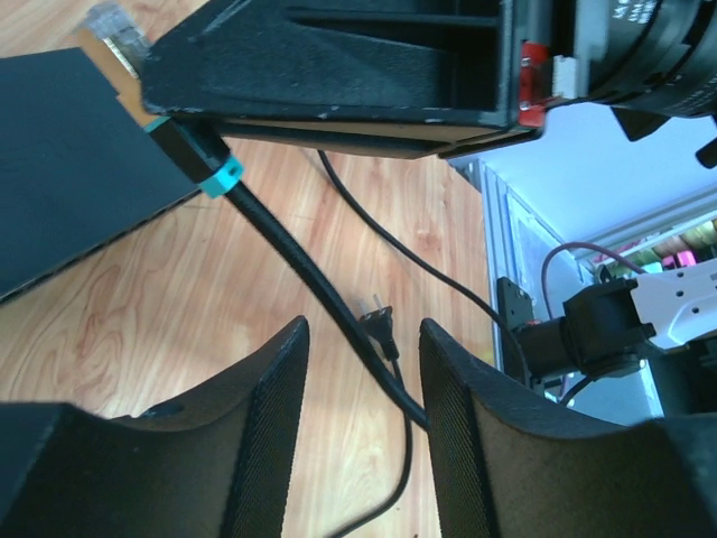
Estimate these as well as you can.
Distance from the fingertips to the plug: 20.5 cm.
